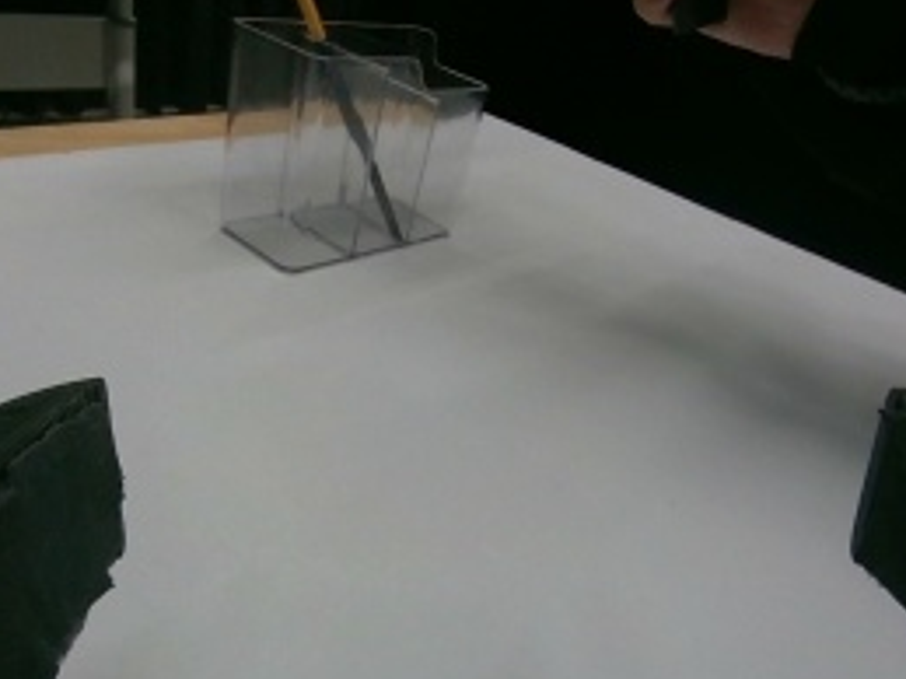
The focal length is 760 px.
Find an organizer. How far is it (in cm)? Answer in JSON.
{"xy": [278, 138], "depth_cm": 34.4}
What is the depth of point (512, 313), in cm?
38.5
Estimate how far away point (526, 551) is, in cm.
24.7
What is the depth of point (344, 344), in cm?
32.6
